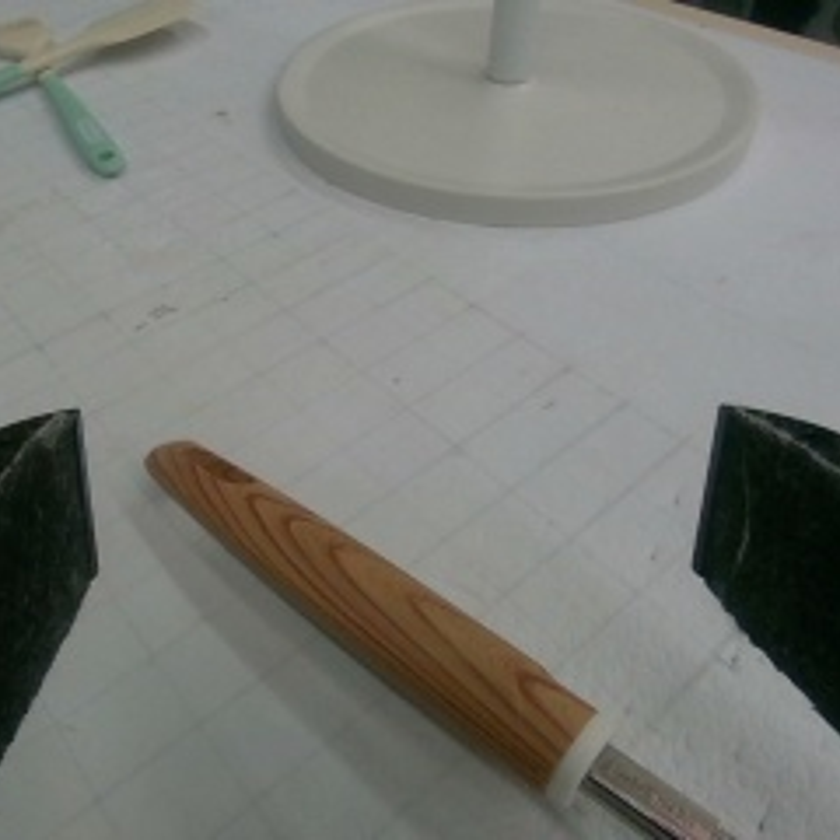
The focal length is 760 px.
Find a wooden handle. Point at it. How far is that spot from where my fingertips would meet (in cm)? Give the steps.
Where the fingertips would meet: pixel (376, 475), depth ~ 11.2 cm
Wooden handle: pixel (467, 677), depth ~ 14.1 cm
Ahead = object depth - fingertip depth = 14.1 - 11.2 = 2.9 cm
Right of the fingertips ~ 1.9 cm
Down from the fingertips ~ 4.0 cm
Total distance = sqrt(ahead**2 + right**2 + down**2) = sqrt(2.9**2 + 1.9**2 + 4.0**2) = 5.3 cm
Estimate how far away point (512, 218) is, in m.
0.272
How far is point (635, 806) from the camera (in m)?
0.142
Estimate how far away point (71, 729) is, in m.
0.158
